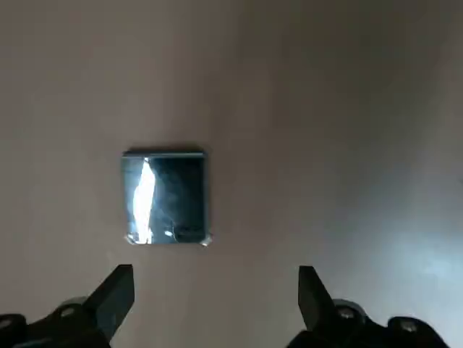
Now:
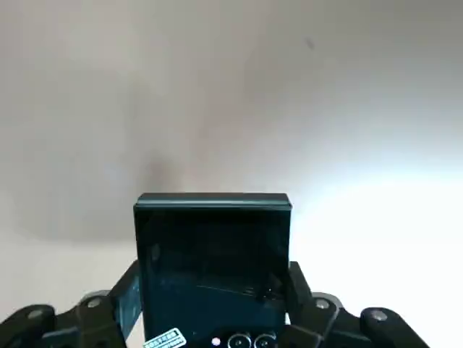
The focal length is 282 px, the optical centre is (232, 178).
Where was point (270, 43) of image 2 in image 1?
[438, 186]
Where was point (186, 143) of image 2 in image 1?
[370, 256]
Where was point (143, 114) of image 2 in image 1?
[342, 238]
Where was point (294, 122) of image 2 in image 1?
[448, 238]
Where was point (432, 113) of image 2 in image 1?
out of view
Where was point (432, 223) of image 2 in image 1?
out of view
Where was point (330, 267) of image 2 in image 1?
out of view
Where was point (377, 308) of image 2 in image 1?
on the gripper
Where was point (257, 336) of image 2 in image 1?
moved
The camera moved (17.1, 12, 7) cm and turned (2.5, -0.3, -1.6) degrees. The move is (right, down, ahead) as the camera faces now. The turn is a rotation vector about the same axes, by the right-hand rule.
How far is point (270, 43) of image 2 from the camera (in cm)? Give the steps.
Match in image 1: (438, 186)
Lens distortion: small
Corrected for the turn = (438, 186) rotated by (-2.5, 0.3, 1.6) degrees = (440, 204)
Shift in x = 440 - 270 = 170 px
Pixels from centre = 440 - 232 = 208 px
Depth = (focal length * move right - pixels from centre * move ahead) / shift = (282 * 17.1 - 208 * 7) / 170 = (4822.2 - 1456) / 170 = 3366.2 / 170 = 19.8 cm
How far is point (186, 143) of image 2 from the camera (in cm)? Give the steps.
Match in image 1: (370, 256)
Lens distortion: small
Corrected for the turn = (370, 256) rotated by (-2.5, 0.3, 1.6) degrees = (371, 274)
Shift in x = 371 - 186 = 185 px
Pixels from centre = 371 - 232 = 139 px
Depth = (focal length * move right - pixels from centre * move ahead) / shift = (282 * 17.1 - 139 * 7) / 185 = (4822.2 - 973) / 185 = 3849.2 / 185 = 20.8 cm
